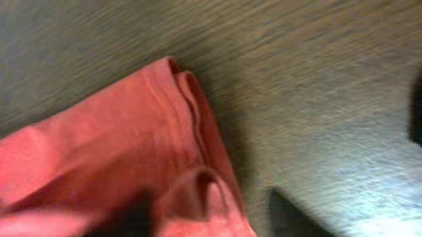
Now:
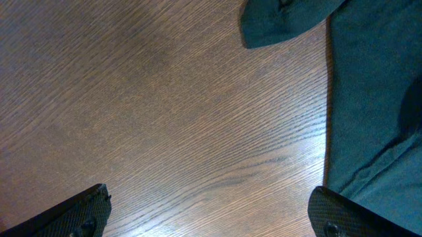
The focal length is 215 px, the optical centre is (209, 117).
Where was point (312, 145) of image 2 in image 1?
out of view
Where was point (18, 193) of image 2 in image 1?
out of view
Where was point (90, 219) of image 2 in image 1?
on the gripper
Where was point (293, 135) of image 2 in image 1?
out of view
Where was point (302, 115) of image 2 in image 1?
out of view
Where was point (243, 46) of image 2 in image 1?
[408, 138]
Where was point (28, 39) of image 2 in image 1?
[36, 44]
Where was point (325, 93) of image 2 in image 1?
out of view
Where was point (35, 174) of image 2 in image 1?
out of view
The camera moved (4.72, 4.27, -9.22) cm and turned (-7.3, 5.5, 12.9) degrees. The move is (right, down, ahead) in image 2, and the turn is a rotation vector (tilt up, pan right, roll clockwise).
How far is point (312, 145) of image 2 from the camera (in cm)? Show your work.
In image 1: out of view, so can't triangulate
Depth by eye ≈ 21.5 cm
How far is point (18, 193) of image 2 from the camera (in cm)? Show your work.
In image 1: out of view, so can't triangulate
Depth by eye ≈ 26.5 cm
